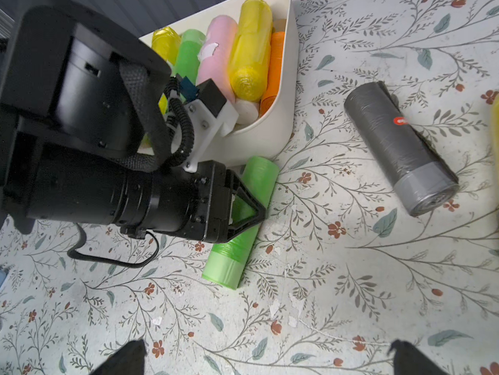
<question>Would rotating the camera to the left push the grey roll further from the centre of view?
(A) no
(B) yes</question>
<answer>(B)</answer>
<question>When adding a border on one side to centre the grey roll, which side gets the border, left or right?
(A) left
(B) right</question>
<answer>(B)</answer>
